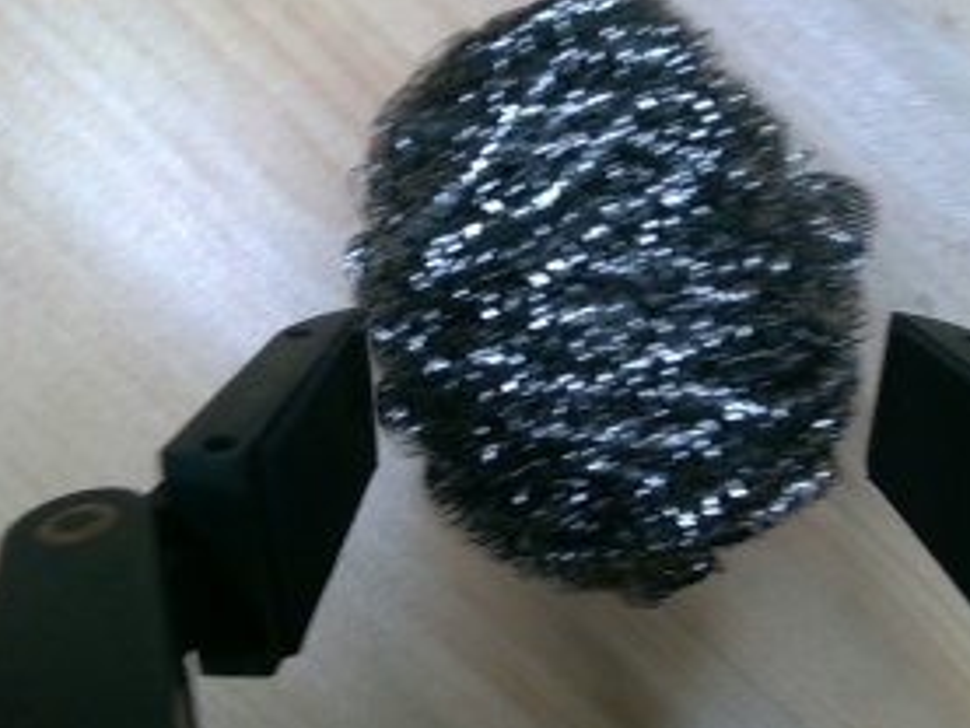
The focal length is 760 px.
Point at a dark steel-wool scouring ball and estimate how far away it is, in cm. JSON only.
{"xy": [607, 253], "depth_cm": 7.0}
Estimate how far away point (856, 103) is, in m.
0.113
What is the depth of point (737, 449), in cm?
7.1
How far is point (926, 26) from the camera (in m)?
0.112
